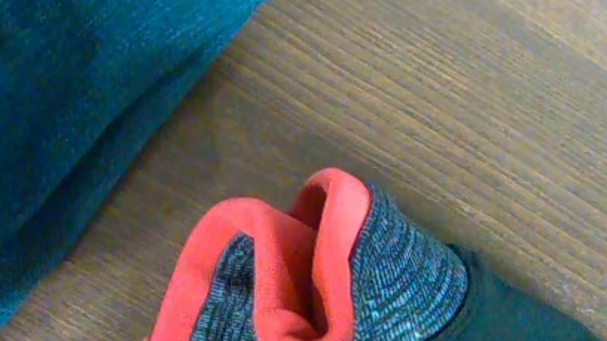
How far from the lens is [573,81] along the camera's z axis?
0.215 metres

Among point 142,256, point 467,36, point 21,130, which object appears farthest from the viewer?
point 467,36

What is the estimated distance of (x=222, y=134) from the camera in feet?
0.575

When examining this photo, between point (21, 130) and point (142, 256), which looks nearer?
point (21, 130)

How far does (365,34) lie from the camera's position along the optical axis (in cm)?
20.1

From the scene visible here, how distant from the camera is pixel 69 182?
14.8cm

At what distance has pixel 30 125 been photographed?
0.136 metres

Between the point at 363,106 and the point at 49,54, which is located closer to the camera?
the point at 49,54

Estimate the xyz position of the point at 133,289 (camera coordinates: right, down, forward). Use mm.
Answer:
(-54, 38, 153)

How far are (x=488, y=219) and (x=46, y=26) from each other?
0.162 m

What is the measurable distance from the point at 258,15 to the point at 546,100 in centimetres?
12.9

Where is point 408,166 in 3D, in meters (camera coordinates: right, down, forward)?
(0.041, -0.002, 0.186)

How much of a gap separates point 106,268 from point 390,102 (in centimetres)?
12.0

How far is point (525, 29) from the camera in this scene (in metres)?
0.219

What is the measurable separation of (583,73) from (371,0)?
0.342 ft

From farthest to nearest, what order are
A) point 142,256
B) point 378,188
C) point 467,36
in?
point 467,36
point 378,188
point 142,256

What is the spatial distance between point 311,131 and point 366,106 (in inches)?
1.00

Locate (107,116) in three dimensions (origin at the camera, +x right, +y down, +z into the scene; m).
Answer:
(-0.058, -0.016, 0.147)

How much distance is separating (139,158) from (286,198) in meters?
0.052

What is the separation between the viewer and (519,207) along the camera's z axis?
0.623 ft

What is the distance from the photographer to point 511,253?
183 millimetres

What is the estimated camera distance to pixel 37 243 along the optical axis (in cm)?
14.5

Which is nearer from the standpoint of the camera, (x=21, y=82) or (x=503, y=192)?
(x=21, y=82)
